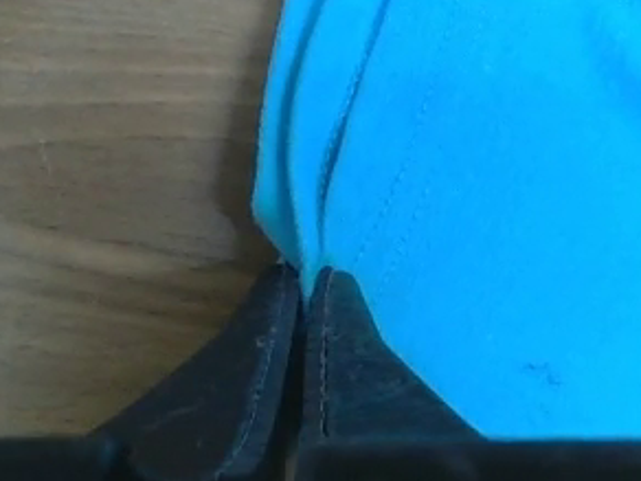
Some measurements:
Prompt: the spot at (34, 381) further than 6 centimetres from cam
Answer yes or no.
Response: Yes

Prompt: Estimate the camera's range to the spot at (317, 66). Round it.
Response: 15 centimetres

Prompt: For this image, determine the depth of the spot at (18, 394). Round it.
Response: 14 centimetres

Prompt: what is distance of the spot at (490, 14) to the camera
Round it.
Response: 16 centimetres

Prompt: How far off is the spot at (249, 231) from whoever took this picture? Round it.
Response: 15 centimetres

